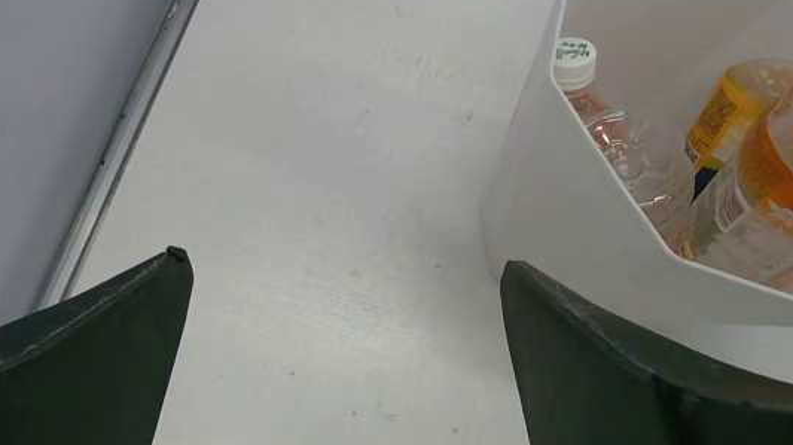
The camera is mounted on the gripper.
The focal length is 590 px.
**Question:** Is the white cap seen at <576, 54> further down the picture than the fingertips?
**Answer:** No.

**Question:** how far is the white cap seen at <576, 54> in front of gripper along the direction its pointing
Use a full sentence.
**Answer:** Along the tool axis, the white cap seen at <576, 54> sits beyond the tool tip by 18.0 centimetres.

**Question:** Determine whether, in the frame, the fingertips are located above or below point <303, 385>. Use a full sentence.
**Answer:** In the frame, the fingertips are above point <303, 385>.

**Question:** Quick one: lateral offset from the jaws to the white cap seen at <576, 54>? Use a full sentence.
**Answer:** The side offset from the fingertips to the white cap seen at <576, 54> works out to 11.7 centimetres right.

